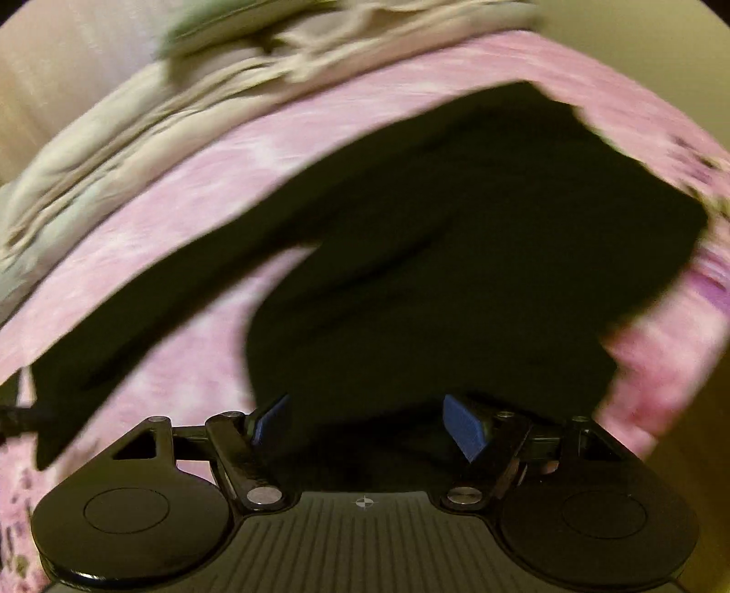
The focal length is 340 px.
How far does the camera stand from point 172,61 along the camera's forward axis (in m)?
0.447

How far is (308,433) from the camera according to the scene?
252 mm

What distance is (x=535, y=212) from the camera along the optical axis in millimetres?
313

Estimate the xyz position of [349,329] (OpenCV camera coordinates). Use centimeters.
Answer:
(-0.8, 1.0, 29.7)

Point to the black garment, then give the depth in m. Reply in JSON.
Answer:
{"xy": [456, 256], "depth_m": 0.308}

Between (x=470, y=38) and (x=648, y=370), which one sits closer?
(x=648, y=370)

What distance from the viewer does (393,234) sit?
0.331m

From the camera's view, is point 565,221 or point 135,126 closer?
point 565,221

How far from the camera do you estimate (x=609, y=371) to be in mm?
228

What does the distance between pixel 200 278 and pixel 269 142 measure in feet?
0.959

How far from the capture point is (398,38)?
1.761 ft

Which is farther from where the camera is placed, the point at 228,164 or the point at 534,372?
the point at 228,164

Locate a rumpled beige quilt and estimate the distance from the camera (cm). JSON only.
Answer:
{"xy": [137, 132], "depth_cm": 49.0}

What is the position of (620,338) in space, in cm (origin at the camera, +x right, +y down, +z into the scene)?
(23.6, 1.8, 24.1)

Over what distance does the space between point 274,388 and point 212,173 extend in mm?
425

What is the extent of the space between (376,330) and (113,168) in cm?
63.8

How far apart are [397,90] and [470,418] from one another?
2.029 feet

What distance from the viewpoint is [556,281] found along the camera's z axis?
0.274 metres

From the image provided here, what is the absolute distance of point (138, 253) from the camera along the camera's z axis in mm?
461
